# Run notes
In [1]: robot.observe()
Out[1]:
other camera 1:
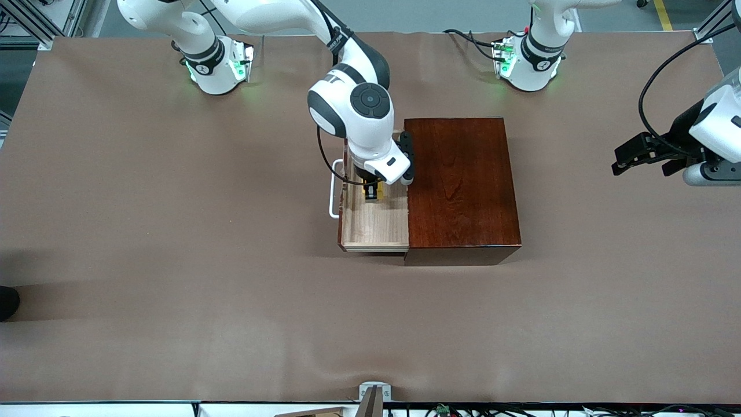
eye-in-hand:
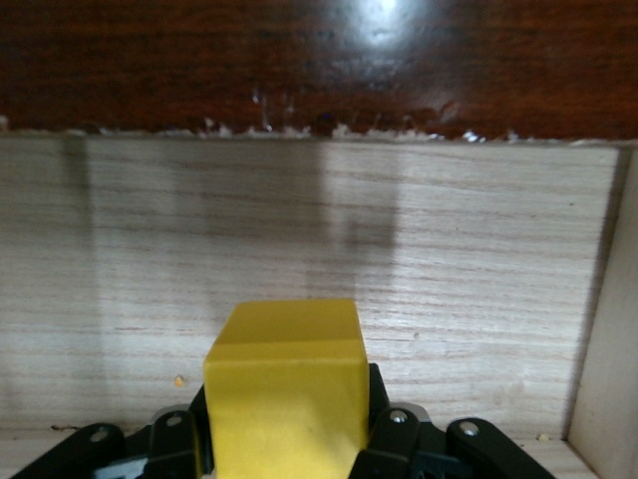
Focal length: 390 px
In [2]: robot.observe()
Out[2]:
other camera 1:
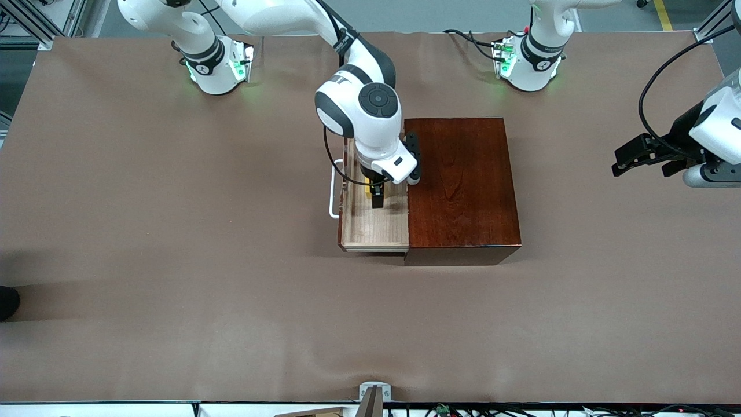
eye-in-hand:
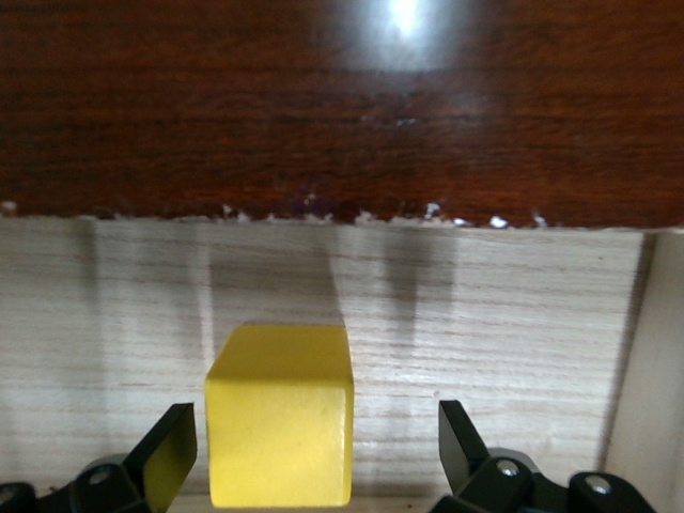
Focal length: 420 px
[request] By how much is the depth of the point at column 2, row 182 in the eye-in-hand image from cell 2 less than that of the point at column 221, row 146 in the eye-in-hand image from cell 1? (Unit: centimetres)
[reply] 8cm
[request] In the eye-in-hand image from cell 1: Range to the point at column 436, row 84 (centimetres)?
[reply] about 8cm
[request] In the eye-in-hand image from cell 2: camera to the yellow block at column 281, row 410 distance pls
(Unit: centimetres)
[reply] about 13cm
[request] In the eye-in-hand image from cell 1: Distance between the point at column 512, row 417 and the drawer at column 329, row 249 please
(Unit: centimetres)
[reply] about 13cm
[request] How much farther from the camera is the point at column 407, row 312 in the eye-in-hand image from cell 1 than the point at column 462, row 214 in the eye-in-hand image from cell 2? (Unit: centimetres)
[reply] 10cm
